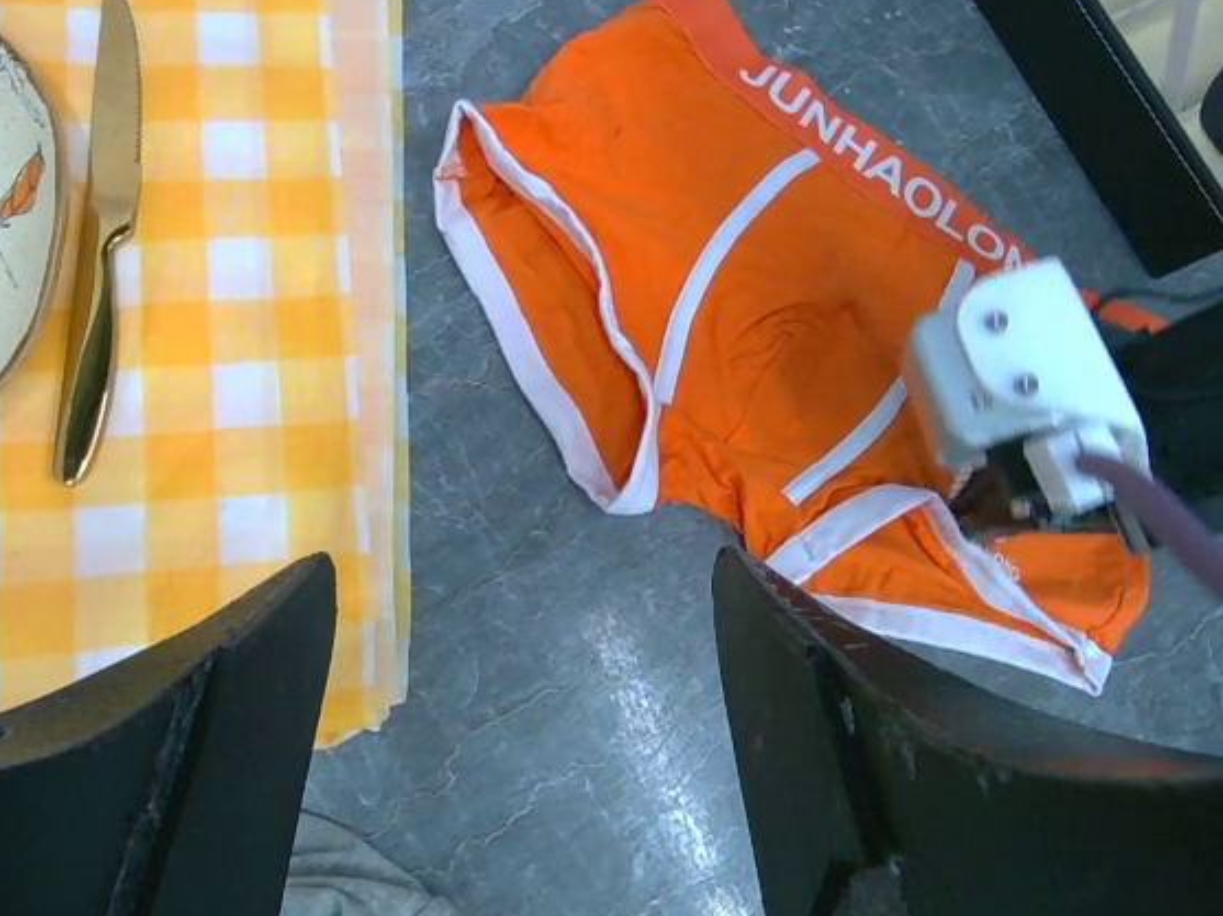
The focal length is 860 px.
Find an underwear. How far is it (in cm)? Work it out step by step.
Location: (703, 260)
Opposite edges: (493, 106), (1121, 638)
Span in the image = sqrt((1121 - 493)**2 + (638 - 106)**2) = 823 px
Physical span ~ 36.5 cm
Distance = focal length * physical span / span in the image = 860 * 36.5 / 823 = 38.1 cm
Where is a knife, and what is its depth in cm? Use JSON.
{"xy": [113, 183], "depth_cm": 33.8}
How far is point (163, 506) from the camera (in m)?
0.319
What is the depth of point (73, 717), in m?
0.080
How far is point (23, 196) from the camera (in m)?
0.317
